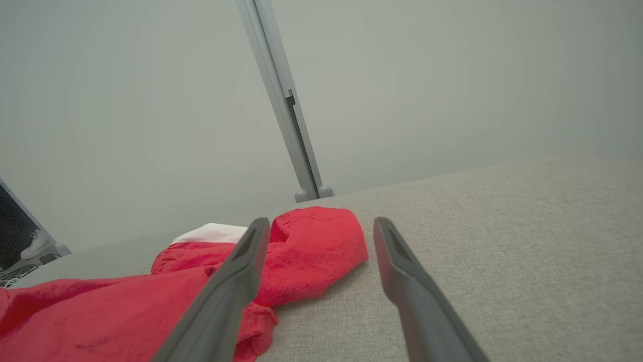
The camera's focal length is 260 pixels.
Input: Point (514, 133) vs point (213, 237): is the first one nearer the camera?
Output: nope
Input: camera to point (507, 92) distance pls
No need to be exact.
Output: approximately 59cm
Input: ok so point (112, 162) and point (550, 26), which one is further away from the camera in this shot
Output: point (112, 162)
